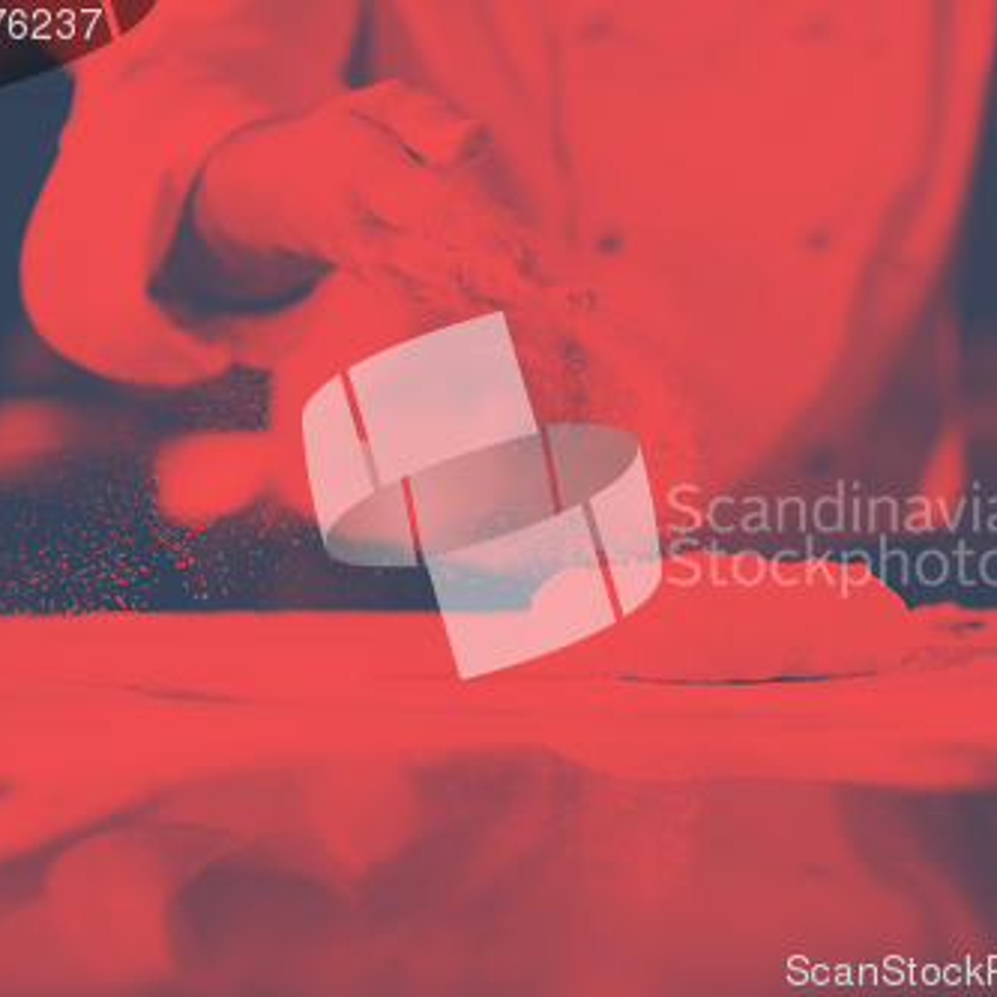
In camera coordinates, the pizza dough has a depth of 74 centimetres.
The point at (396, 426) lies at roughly 90 centimetres from the camera.
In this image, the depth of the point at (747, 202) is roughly 98 centimetres.
